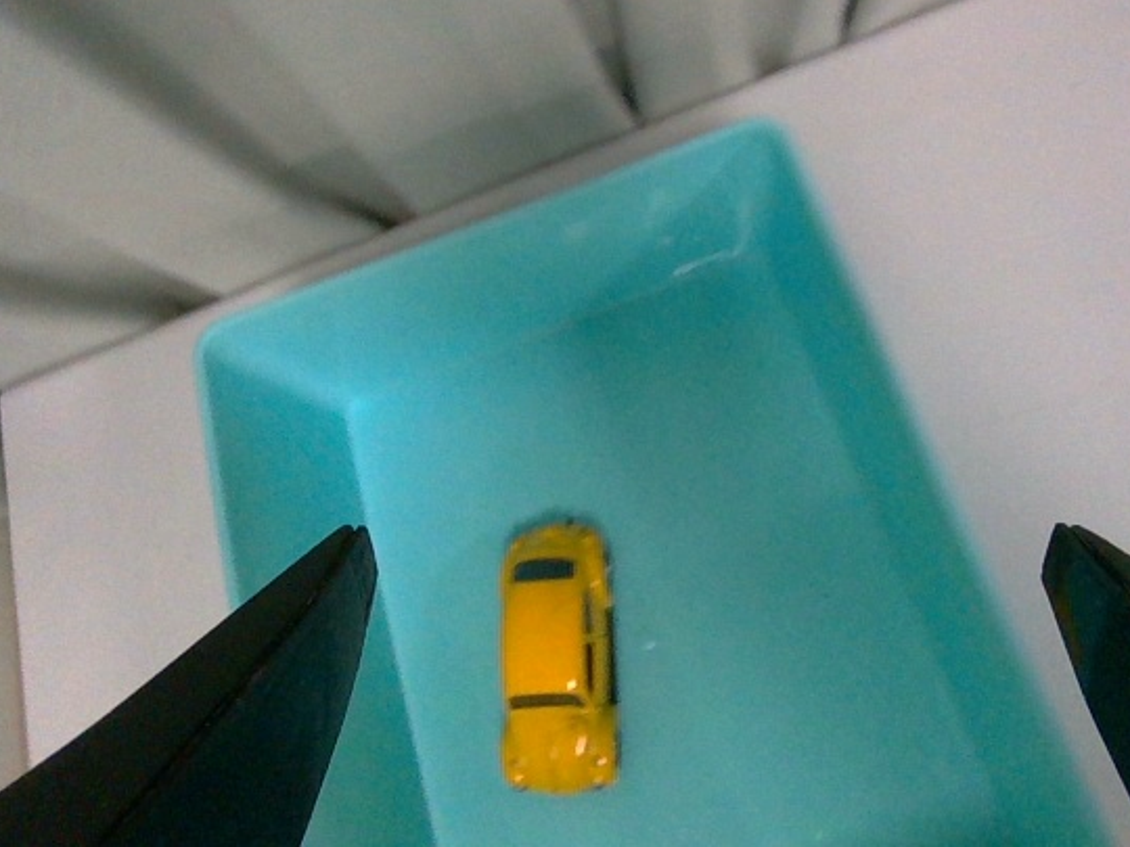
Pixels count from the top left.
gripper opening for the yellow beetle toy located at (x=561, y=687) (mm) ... 45
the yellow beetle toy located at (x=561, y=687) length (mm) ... 104
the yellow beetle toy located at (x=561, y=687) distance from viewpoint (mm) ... 315
